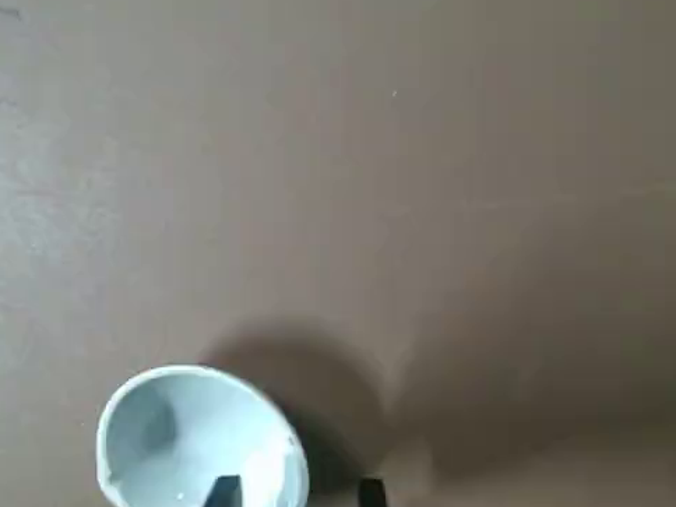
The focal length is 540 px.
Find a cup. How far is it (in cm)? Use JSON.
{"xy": [182, 426], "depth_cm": 17.6}
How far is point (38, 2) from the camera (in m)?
0.147
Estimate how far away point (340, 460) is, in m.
0.176
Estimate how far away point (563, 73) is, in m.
0.130
